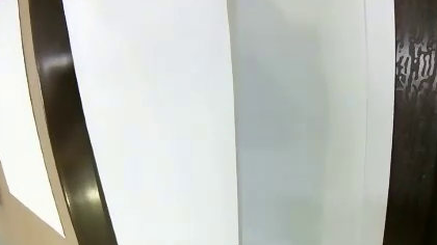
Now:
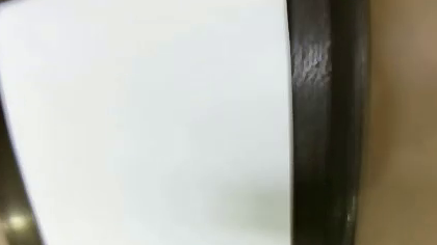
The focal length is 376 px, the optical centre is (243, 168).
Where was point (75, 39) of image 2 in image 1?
[155, 26]
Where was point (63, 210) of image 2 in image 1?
[134, 201]
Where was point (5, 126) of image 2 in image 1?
[78, 109]
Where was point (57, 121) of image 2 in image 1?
[133, 111]
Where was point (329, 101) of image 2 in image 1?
out of view
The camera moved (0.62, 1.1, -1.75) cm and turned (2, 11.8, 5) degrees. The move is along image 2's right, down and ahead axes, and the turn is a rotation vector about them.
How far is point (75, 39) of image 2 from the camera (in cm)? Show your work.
Same point in image 1: (155, 26)
Lens distortion: too large to triangulate
Depth by eye ≈ 20.2 cm
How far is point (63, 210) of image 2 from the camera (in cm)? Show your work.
Same point in image 1: (134, 201)
Lens distortion: too large to triangulate
Depth by eye ≈ 26.9 cm
